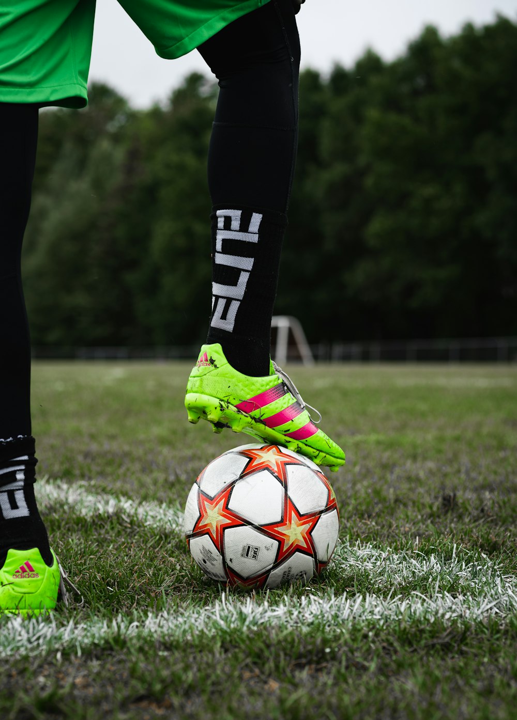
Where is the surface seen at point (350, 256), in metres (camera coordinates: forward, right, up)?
(37.25, 4.92, 5.50)

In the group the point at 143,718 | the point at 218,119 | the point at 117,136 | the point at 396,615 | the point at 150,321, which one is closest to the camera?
the point at 143,718

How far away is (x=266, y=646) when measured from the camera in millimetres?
1494

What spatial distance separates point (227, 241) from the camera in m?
1.96

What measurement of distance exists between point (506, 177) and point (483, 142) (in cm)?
182

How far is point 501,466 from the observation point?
150 inches

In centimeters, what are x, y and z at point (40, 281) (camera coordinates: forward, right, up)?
(4419, -1379, 496)

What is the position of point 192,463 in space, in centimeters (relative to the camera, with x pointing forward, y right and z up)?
(394, -37, -58)

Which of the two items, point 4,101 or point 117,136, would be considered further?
point 117,136

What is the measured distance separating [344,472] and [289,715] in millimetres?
2523

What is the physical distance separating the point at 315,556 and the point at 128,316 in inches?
1775

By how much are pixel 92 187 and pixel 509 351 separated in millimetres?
29315

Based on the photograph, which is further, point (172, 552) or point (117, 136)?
point (117, 136)

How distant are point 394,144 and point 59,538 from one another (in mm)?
31463

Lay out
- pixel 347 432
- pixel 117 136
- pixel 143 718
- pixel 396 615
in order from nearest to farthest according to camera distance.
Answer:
pixel 143 718
pixel 396 615
pixel 347 432
pixel 117 136

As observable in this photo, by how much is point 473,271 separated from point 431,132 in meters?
6.65

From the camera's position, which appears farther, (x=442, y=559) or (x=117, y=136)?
(x=117, y=136)

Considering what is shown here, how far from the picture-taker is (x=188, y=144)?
43.0m

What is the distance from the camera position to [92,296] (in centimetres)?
4453

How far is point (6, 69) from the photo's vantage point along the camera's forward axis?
1.67 metres

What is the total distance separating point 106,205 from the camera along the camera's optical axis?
45781 mm

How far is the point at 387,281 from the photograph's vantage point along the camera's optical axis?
33.4 metres

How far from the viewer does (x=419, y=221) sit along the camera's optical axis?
30672mm
